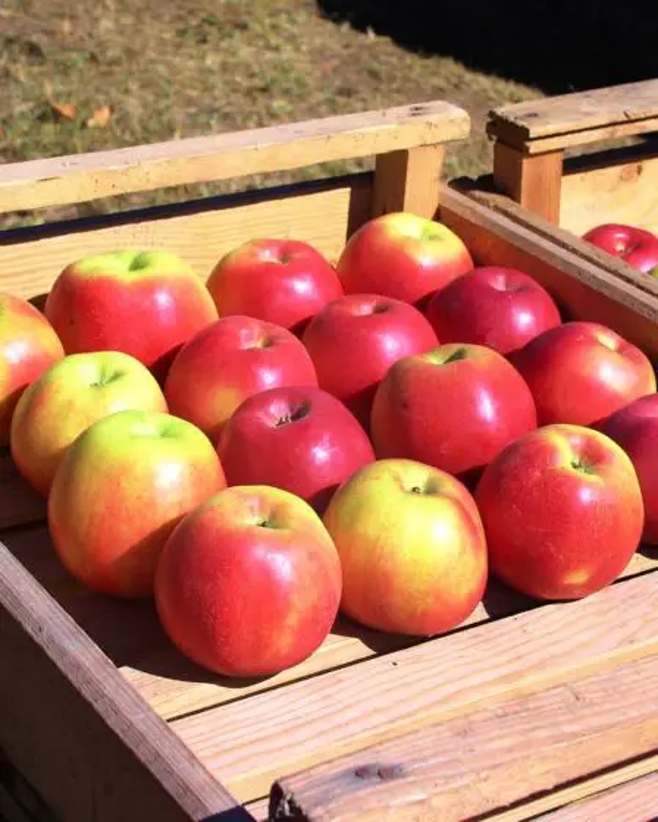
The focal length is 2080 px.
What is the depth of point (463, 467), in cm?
98.6
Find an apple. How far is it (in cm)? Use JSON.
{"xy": [248, 582], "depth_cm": 86.7}
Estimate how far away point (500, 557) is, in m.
0.951
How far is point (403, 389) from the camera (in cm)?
98.1
